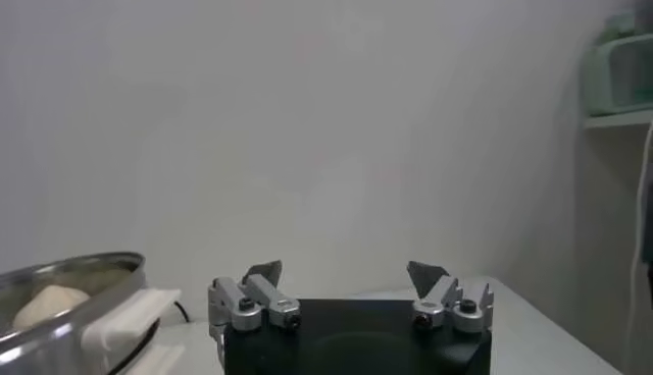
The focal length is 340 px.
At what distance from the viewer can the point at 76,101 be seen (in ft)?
2.145

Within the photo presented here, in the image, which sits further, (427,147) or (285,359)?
(427,147)

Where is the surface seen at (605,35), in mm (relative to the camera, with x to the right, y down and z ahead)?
(539, -306, 658)

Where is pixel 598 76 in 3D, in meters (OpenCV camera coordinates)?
(0.512, -0.219, 0.641)

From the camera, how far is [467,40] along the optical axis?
25.64 inches

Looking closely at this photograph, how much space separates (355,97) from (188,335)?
1.832ft

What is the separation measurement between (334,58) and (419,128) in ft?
0.706

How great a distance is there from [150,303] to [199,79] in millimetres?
470

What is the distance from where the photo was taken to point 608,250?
0.717m

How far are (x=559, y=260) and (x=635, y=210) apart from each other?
189 mm

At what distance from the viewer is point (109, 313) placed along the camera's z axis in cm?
29.2

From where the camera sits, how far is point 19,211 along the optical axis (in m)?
0.681

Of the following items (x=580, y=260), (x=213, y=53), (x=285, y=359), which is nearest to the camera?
(x=285, y=359)

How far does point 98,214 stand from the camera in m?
0.680

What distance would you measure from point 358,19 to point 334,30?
0.050 m

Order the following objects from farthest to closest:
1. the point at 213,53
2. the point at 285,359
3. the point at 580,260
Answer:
the point at 580,260 > the point at 213,53 > the point at 285,359

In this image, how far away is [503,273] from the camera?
0.709 meters

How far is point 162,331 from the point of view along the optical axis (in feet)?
2.218

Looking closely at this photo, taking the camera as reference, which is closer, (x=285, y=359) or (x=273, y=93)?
(x=285, y=359)

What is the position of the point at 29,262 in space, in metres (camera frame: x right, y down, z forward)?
(-0.622, 0.147, 0.693)

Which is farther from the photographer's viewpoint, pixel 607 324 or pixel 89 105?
pixel 607 324

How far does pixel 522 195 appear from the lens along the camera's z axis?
693 millimetres

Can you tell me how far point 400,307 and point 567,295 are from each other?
0.756 metres
